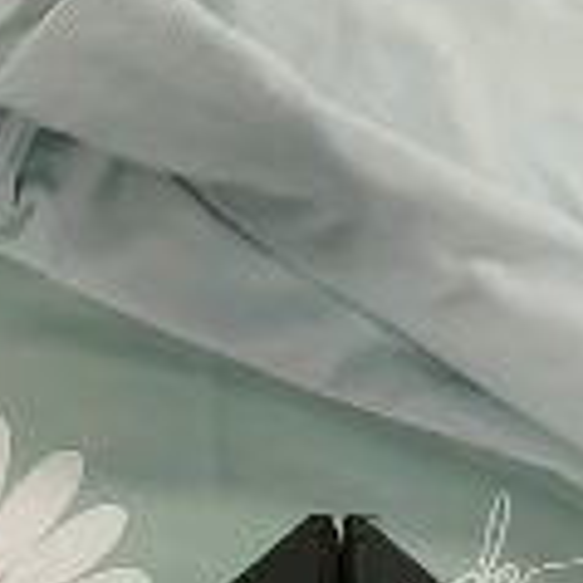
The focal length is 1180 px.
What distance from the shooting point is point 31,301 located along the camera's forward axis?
316mm

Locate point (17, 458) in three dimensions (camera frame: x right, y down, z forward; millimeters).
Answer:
(-71, 44, 309)

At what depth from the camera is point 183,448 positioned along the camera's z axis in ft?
1.086

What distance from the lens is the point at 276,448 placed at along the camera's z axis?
0.345 metres

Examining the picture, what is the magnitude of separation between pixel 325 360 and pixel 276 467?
35 mm

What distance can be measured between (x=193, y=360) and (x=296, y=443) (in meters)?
0.041

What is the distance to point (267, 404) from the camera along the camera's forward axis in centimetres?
34.5

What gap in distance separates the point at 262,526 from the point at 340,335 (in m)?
0.061

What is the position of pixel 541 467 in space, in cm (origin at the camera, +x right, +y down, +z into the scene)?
(8.4, 5.9, 39.1)

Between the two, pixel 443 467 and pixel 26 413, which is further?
pixel 443 467

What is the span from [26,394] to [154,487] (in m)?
0.044

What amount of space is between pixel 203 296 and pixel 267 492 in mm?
60

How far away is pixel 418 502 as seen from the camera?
1.199ft

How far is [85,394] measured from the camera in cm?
32.0

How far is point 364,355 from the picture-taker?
35.2 cm

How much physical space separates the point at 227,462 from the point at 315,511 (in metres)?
0.033

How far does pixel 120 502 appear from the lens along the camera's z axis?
320 mm

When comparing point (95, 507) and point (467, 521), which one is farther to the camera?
point (467, 521)

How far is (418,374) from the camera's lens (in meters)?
0.359

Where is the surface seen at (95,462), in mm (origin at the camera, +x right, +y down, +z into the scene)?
(-53, 46, 318)
